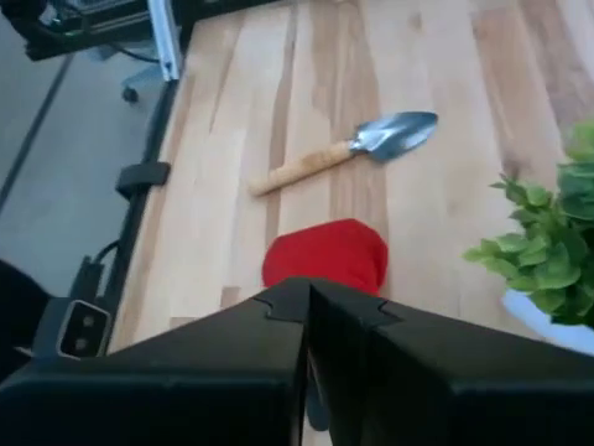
Query: From where this photo was taken, how far away is the surface at (x=41, y=128)? Answer in a sentence.
Result: In this image, the depth of the surface at (x=41, y=128) is roughly 1985 mm.
Query: What depth does the camera see the surface at (x=157, y=129) at? Answer in a sentence.
Result: The distance from the camera to the surface at (x=157, y=129) is 447 mm.
Query: The surface at (x=501, y=257): more than 280 mm from the lens or not? Answer yes or no.
Result: no
